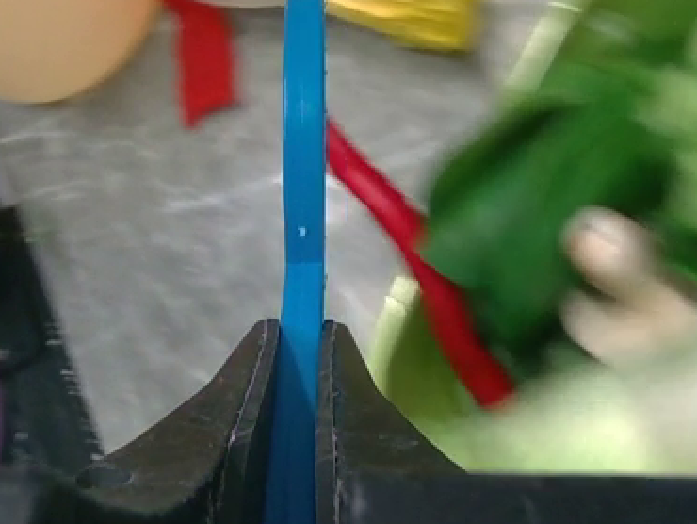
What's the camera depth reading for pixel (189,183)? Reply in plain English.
Depth: 50.3 cm.
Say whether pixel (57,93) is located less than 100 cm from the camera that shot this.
yes
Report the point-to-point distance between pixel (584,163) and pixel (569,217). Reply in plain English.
It comes to 2.3 cm.
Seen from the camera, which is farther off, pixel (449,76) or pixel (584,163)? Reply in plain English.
Farther: pixel (449,76)
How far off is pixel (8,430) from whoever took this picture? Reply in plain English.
53.8 cm from the camera.
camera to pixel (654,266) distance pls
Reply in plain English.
Around 30.1 cm.
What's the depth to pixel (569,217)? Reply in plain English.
I'd say 30.6 cm.
